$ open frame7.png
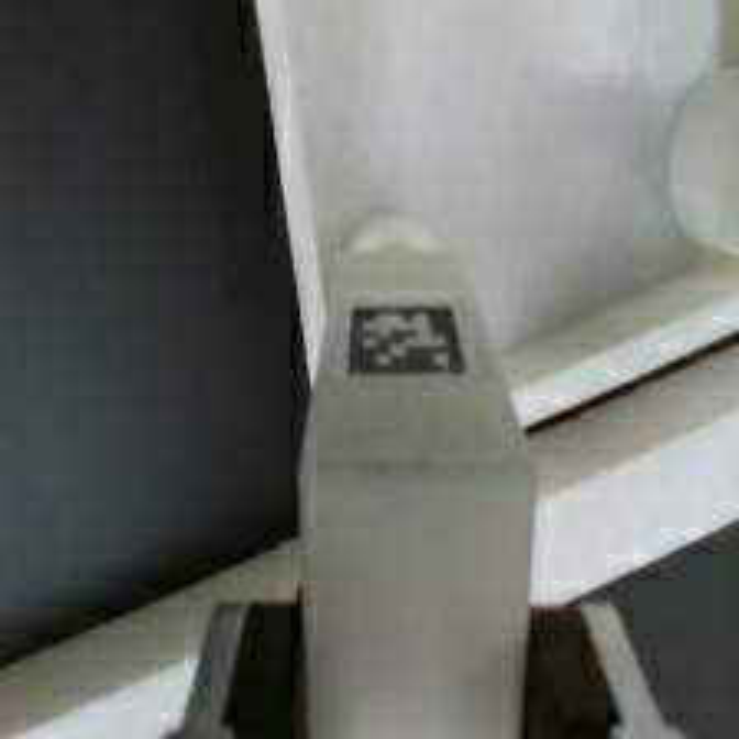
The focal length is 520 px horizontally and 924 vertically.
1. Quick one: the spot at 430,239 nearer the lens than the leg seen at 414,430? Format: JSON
{"estimate": false}
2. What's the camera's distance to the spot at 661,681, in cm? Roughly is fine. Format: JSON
{"estimate_cm": 20}
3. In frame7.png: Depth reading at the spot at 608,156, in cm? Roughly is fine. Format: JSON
{"estimate_cm": 17}
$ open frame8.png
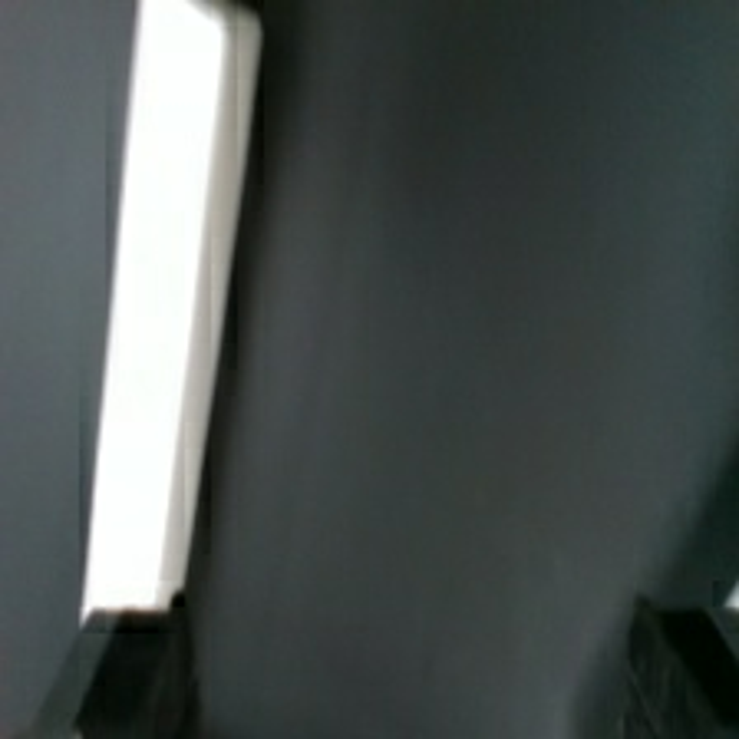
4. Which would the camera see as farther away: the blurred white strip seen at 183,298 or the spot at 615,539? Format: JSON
{"estimate": "spot at 615,539"}
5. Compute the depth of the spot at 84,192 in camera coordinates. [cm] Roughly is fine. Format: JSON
{"estimate_cm": 16}
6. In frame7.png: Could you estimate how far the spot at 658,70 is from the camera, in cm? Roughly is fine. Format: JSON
{"estimate_cm": 17}
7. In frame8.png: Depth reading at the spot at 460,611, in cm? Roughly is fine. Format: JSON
{"estimate_cm": 18}
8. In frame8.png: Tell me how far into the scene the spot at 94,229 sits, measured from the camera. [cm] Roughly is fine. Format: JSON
{"estimate_cm": 17}
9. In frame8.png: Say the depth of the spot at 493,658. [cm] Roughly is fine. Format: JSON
{"estimate_cm": 19}
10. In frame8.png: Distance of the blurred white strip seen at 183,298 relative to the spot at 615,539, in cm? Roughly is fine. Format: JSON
{"estimate_cm": 14}
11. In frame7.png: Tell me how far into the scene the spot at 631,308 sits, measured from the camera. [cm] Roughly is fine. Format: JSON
{"estimate_cm": 18}
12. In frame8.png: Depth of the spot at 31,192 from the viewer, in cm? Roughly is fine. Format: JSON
{"estimate_cm": 17}
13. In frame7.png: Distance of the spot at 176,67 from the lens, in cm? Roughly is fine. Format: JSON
{"estimate_cm": 15}
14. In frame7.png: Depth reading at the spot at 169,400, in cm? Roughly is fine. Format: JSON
{"estimate_cm": 16}
